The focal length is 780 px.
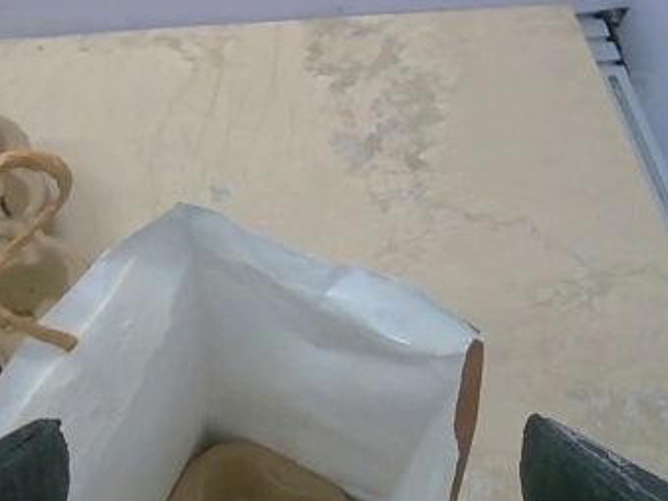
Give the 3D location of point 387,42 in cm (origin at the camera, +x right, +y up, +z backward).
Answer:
(4.5, 17.7, -69.6)

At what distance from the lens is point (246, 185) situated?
60.0cm

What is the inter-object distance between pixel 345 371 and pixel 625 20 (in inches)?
23.02

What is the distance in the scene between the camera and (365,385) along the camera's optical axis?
1.007 ft

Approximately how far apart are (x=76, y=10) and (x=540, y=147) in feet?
1.294

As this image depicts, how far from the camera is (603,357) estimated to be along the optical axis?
548mm

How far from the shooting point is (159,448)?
355 mm

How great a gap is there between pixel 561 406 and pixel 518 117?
25.5cm

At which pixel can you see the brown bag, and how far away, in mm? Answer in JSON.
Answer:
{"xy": [222, 317], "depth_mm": 321}

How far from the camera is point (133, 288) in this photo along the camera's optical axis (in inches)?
10.36

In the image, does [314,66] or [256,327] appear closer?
[256,327]

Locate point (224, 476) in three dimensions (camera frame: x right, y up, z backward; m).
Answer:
(-0.062, -0.129, -0.433)

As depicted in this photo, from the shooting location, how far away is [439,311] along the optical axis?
0.847 ft

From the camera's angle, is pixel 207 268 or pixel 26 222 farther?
pixel 26 222

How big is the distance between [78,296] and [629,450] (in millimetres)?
400

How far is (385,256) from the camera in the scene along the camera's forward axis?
1.891 ft

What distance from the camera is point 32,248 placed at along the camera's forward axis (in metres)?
0.477

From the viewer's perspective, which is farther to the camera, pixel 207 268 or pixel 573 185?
pixel 573 185
